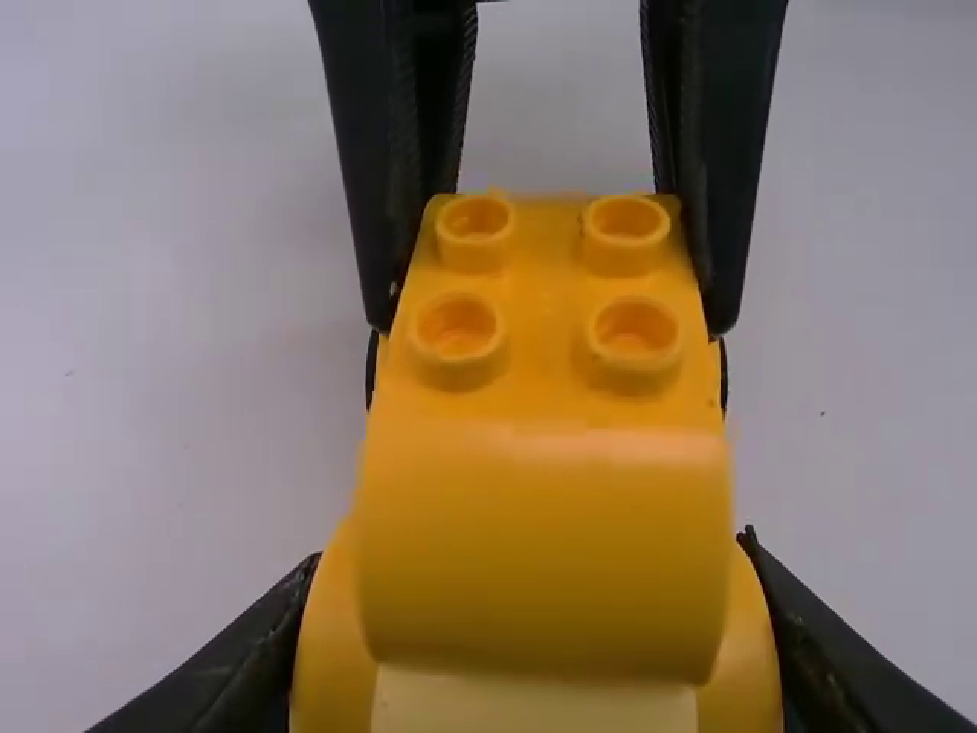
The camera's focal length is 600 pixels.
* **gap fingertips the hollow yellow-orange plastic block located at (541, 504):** 4.6 cm
